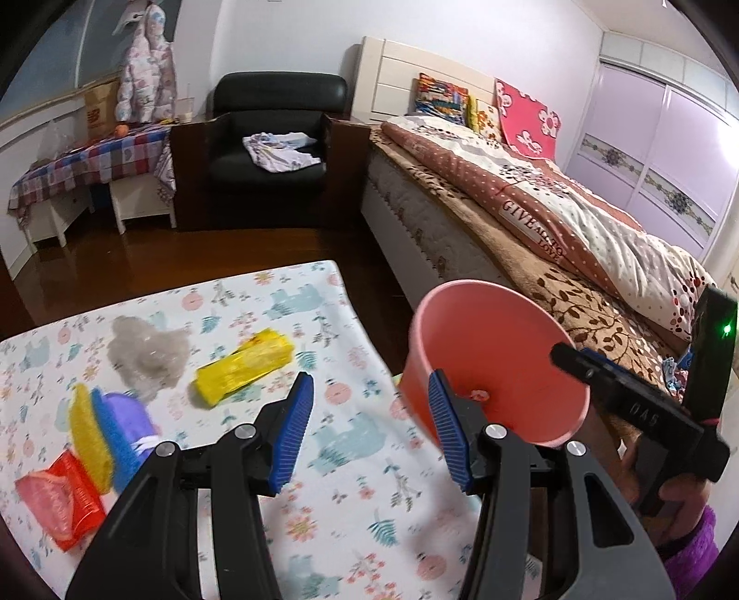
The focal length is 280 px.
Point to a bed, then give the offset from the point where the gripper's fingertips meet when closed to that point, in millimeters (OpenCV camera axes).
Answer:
(554, 221), offset (379, -205, 348)

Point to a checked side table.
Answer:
(93, 157)

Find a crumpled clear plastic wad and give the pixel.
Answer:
(148, 353)

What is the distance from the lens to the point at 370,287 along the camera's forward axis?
112.4 centimetres

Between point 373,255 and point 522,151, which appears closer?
point 373,255

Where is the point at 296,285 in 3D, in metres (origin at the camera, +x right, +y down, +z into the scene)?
(-0.085, -0.021, 0.316)

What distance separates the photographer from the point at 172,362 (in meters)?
0.187

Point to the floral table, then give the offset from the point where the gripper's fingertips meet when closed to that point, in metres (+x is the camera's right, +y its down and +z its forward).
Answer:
(351, 461), offset (-0.014, 0.086, 0.063)

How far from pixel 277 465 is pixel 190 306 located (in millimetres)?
258

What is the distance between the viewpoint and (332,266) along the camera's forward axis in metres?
0.346

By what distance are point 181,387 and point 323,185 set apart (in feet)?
3.738

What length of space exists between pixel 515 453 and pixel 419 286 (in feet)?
2.663

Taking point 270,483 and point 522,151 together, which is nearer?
point 270,483

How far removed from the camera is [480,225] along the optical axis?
0.585 metres

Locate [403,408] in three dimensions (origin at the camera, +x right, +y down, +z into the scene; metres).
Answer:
(0.028, 0.088, 0.228)

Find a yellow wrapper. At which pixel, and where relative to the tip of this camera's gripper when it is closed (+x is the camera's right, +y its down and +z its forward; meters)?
[245,367], offset (-0.102, 0.016, 0.081)

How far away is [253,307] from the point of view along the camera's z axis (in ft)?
0.934

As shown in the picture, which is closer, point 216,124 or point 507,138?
point 216,124

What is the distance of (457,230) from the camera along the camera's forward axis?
2.174ft

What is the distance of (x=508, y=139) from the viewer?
5.204ft

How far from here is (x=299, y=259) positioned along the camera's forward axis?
1.164m

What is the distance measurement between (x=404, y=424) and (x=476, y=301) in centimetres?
20.0

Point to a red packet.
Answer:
(60,499)
